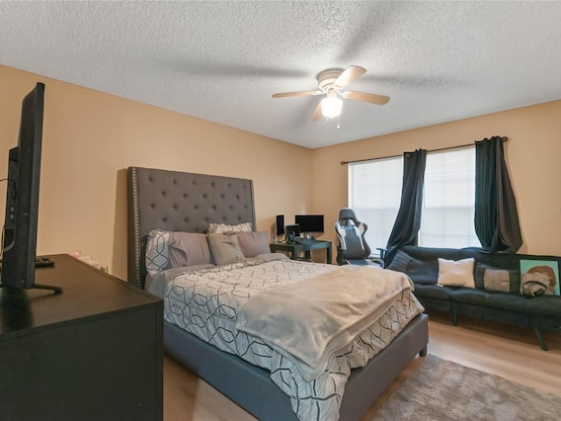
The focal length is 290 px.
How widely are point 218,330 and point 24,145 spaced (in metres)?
1.49

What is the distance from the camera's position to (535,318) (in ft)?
8.95

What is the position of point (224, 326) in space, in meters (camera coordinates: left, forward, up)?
(0.37, 1.90, -0.77)

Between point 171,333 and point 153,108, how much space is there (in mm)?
2417

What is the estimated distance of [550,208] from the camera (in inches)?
126

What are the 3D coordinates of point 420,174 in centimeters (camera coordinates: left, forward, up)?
(-194, 403, 50)

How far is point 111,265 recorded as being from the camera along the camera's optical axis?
291cm

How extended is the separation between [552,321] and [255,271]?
9.02 ft

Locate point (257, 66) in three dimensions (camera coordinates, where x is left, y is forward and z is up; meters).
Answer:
(0.19, 2.36, 1.19)

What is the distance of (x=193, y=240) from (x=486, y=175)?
3502 mm

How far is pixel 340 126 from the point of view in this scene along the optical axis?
4.01 meters

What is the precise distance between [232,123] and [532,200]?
371cm

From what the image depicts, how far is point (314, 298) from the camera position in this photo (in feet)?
5.58

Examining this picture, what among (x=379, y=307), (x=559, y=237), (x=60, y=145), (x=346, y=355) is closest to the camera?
(x=346, y=355)

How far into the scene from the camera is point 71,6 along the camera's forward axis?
166 cm

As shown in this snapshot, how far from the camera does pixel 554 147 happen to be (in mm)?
3172

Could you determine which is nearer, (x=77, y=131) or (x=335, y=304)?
(x=335, y=304)

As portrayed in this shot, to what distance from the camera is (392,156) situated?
4.36 meters

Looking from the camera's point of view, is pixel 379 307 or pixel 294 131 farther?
pixel 294 131

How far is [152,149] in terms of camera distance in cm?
323

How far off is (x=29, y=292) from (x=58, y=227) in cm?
189

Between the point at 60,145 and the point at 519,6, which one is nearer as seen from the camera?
the point at 519,6

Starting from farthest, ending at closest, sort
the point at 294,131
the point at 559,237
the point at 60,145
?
the point at 294,131, the point at 559,237, the point at 60,145
